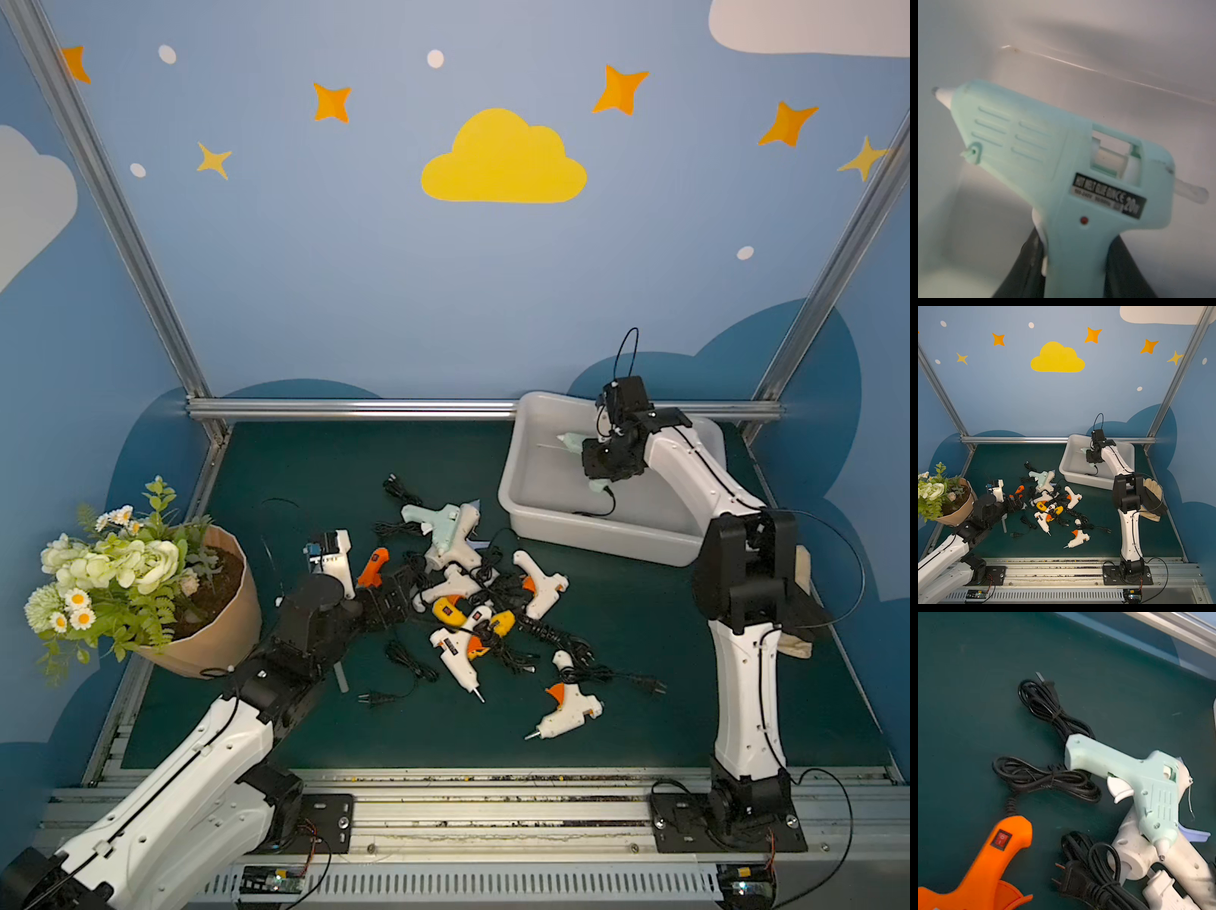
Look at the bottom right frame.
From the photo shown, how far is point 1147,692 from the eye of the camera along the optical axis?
1.402 ft

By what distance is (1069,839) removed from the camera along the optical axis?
0.257 metres

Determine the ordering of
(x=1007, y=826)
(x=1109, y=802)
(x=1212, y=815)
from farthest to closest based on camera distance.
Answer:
(x=1212, y=815) > (x=1109, y=802) > (x=1007, y=826)

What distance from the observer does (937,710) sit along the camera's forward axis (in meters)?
0.319

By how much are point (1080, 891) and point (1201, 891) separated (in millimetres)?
113

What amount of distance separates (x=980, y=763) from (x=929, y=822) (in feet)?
0.201

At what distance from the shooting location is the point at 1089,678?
1.332 feet

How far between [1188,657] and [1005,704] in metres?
0.303

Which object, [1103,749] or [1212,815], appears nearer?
[1103,749]

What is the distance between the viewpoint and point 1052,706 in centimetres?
33.7

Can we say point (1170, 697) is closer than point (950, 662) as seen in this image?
No

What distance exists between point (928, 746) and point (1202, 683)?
1.288 feet

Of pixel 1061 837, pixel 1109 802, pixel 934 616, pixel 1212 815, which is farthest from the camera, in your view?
pixel 934 616

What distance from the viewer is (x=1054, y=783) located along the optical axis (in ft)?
0.957

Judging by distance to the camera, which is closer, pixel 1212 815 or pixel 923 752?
pixel 923 752

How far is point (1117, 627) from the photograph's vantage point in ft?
1.558

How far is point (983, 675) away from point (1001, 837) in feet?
0.581

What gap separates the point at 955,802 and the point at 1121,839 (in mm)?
132

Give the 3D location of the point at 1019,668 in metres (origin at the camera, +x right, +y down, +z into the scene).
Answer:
(-0.046, -0.092, 0.379)

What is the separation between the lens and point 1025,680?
34.9 cm

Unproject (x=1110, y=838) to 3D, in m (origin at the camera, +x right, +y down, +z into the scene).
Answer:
(0.041, 0.068, 0.291)

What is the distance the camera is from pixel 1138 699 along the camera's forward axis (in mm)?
412

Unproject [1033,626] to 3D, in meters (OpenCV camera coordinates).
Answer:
(-0.035, -0.154, 0.429)
